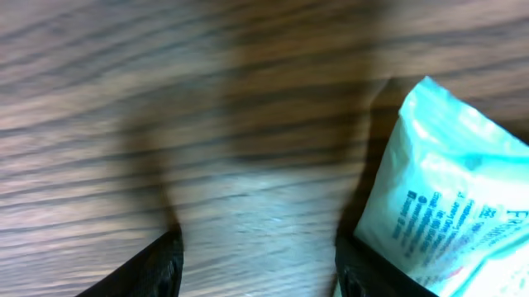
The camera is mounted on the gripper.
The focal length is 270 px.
to get to the packet at <443, 223>, which way does the gripper go and how far on each axis
Give it in centimetres.
Answer:
5.3 to the right, 1.9 up, 1.1 back
